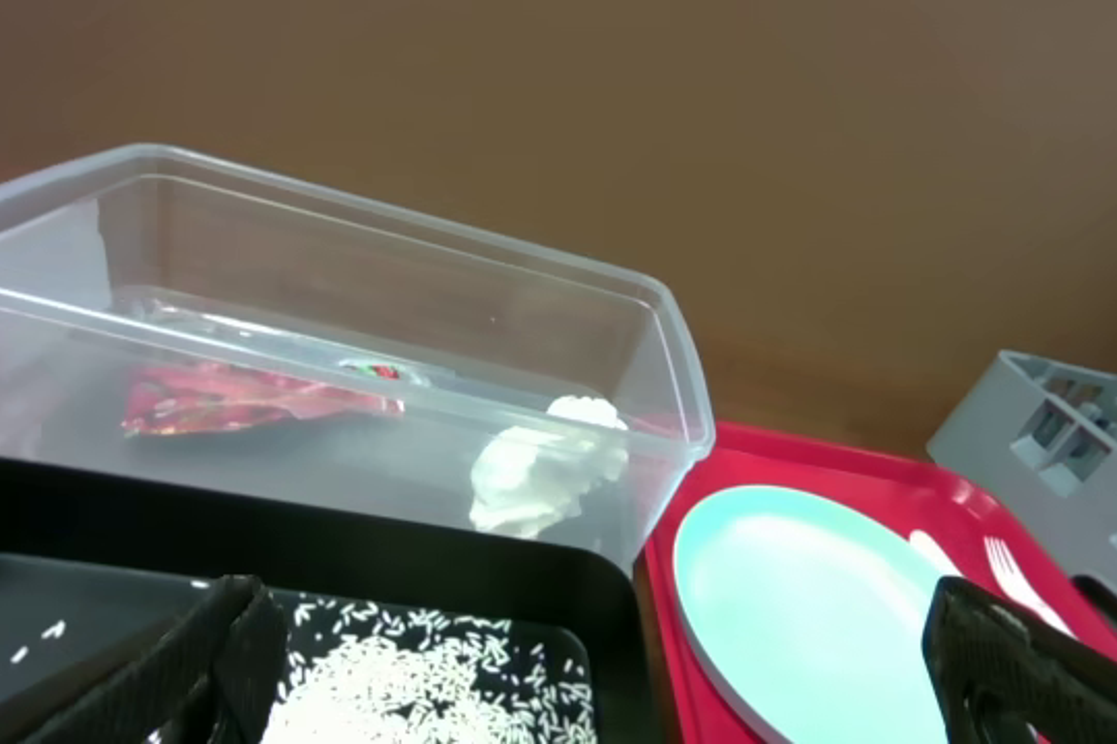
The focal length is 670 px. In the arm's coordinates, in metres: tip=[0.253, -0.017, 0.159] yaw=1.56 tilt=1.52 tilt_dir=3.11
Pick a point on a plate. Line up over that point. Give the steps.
Plate: at (803, 581)
Going straight down, the gripper lands: below the picture
Gap right in the picture ≈ 0.169 m
Gap up in the picture ≈ 0.206 m
Picture right, in the arm's axes = (cos(yaw), sin(yaw)) = (cos(1.56), sin(1.56)) = (0.011, 1.000)
Picture up, in the arm's axes = (-sin(yaw), cos(yaw)) = (-1.000, 0.011)
Move = gap right × picture right + gap up × picture up = 0.169 × (0.011, 1.000) + 0.206 × (-1.000, 0.011) = (-0.204, 0.171) m
New position = tip + move = (0.253, -0.017) + (-0.204, 0.171) = (0.049, 0.154) m
Distance to move = √((-0.204)² + 0.171²) = 0.266 m
Lined up already (within 0.02 m)? 0.266 ≥ 0.02, so no
